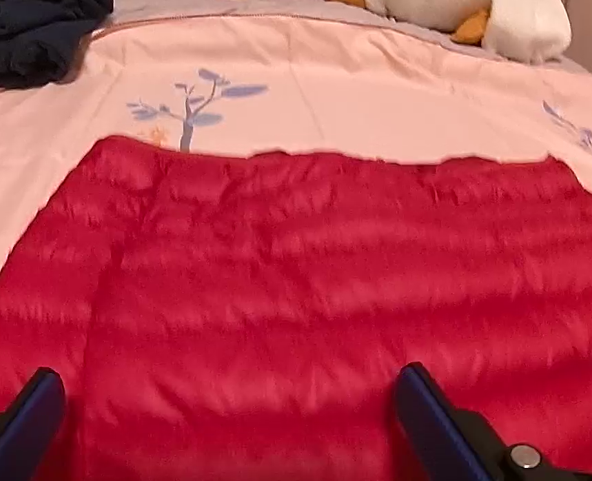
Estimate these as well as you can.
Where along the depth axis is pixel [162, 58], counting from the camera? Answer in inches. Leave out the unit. 21.5
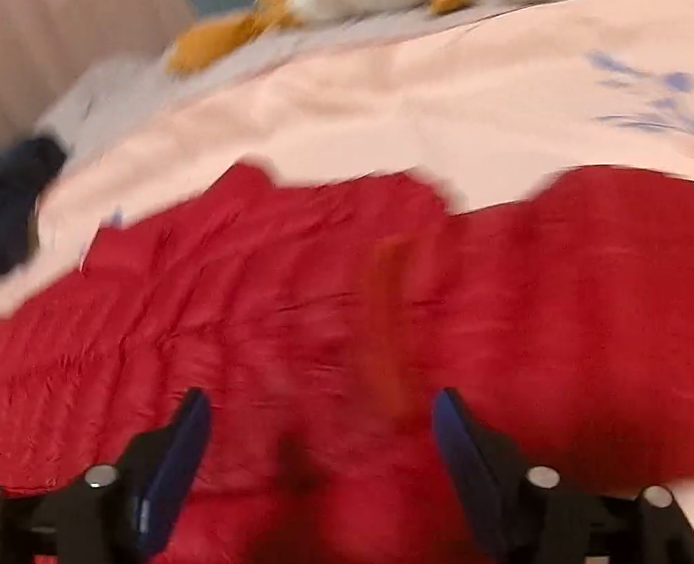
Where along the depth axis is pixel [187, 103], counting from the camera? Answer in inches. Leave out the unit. 17.1
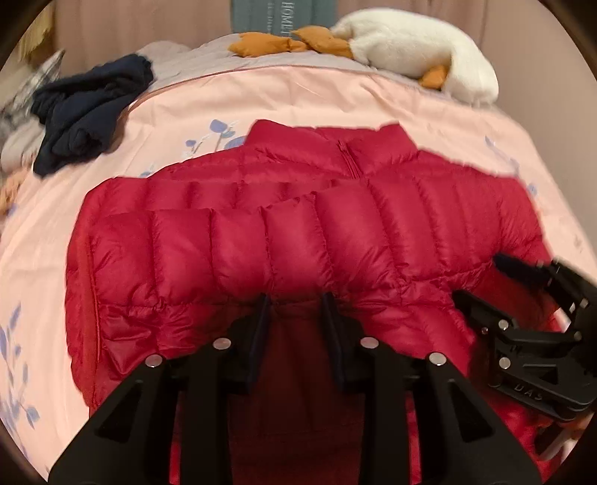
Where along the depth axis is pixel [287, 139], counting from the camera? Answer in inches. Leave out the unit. 8.0
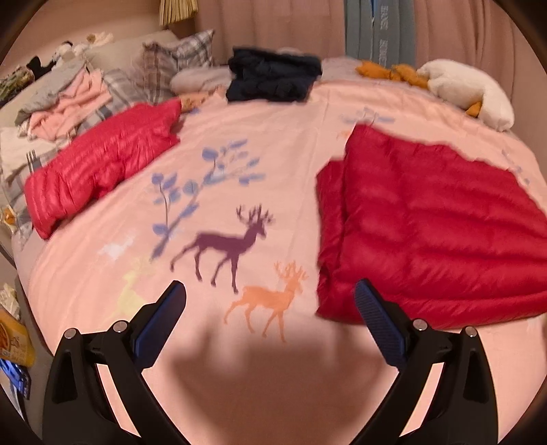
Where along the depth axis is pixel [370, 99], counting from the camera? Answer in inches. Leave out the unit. 20.3
